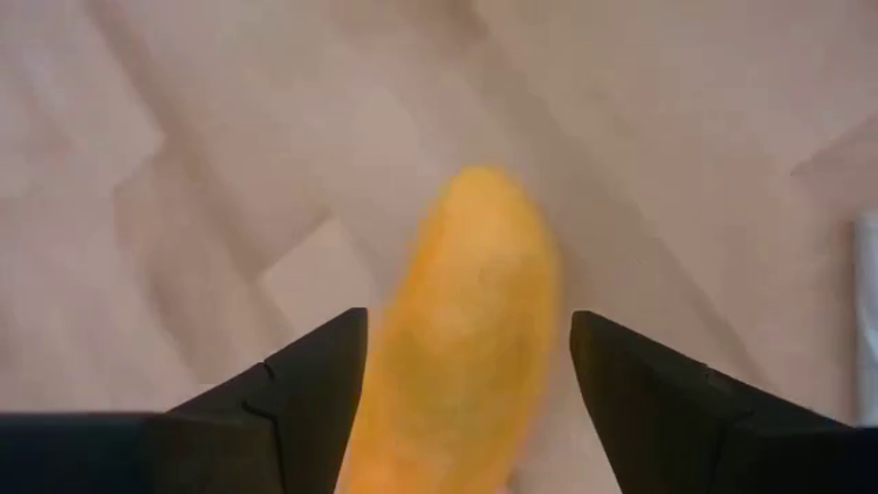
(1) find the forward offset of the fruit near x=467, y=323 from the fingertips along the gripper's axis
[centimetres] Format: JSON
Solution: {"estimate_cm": 3.5}
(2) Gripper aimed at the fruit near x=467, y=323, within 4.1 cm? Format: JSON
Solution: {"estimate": true}
